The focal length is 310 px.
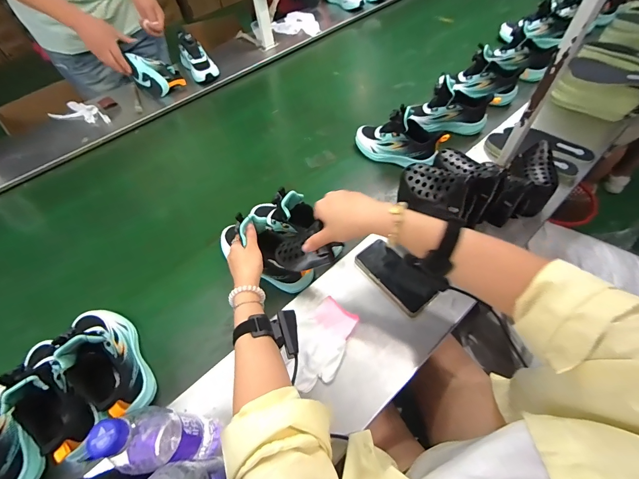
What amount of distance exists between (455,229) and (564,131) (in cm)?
94.1

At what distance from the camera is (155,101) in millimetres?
1055

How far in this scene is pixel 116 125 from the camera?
0.981 meters

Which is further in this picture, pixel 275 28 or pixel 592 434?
pixel 275 28

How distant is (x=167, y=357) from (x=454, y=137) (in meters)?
0.911

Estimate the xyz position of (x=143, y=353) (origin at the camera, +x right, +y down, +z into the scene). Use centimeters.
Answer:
(-32.7, 21.2, 57.0)

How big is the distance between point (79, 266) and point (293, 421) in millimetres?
695

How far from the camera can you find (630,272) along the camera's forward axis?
82.4 cm

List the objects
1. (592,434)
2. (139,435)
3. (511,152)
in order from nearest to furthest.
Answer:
(592,434) → (139,435) → (511,152)

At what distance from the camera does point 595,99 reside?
864 millimetres

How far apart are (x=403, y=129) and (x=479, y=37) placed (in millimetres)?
886

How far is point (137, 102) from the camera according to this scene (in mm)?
991

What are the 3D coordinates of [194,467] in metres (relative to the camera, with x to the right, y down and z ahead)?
(-0.135, 0.246, 0.331)

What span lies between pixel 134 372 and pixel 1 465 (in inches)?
7.38

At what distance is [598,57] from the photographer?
883 mm

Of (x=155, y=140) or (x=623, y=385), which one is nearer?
(x=623, y=385)

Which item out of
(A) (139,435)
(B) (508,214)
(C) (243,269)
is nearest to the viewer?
(A) (139,435)

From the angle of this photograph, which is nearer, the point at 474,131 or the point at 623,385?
the point at 623,385

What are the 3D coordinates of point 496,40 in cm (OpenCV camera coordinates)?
(70.7, -79.4, 121.7)

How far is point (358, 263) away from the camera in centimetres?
61.8

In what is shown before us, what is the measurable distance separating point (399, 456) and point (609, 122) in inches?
42.79

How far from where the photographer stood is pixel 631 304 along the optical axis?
28.2 cm

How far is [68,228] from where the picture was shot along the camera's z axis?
0.795 metres
